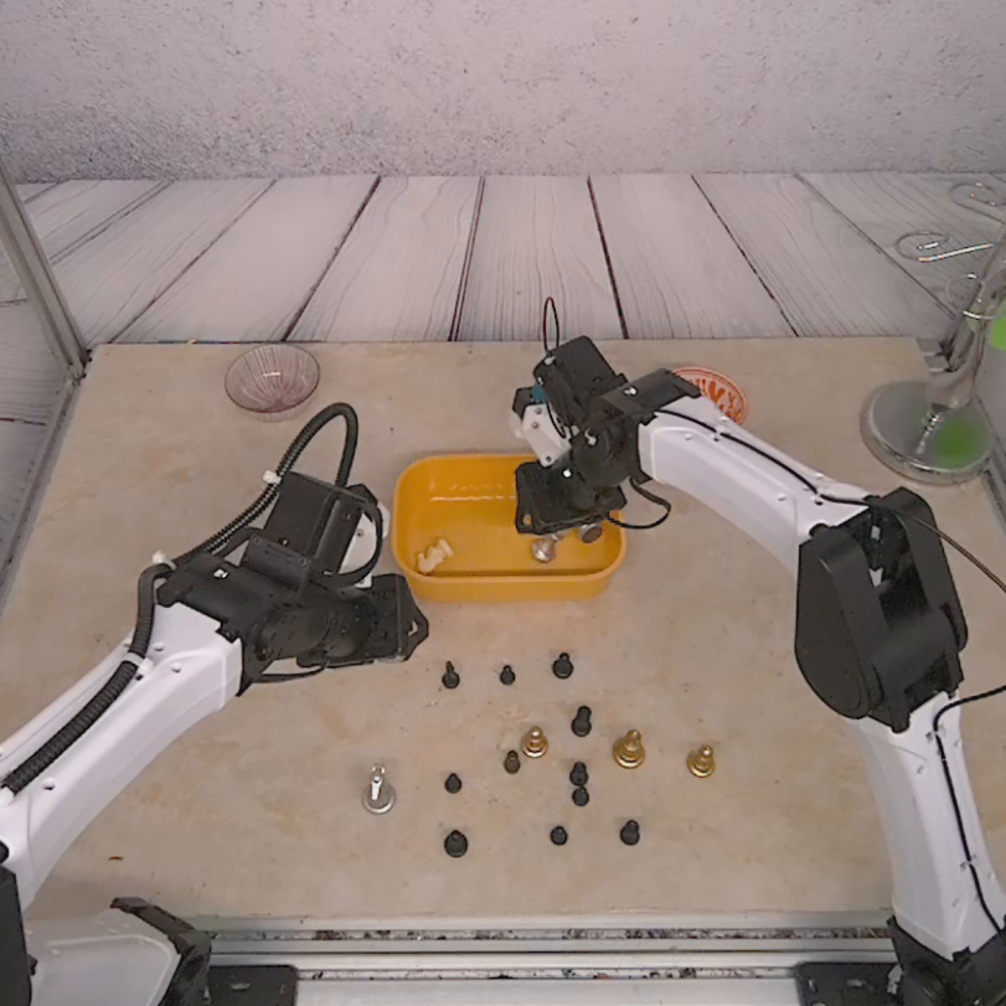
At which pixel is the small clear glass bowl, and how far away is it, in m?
(271, 381), 1.183 m
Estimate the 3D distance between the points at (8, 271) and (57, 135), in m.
0.20
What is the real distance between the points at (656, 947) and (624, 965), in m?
0.04
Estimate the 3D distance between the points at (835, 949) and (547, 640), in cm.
36.6
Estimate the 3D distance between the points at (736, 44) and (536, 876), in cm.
82.4
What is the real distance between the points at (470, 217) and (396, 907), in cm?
73.5
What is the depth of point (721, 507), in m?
0.68
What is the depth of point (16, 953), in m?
0.43
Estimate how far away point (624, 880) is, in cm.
82.3
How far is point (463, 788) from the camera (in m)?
0.87
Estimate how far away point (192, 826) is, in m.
0.85
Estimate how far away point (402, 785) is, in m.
0.87
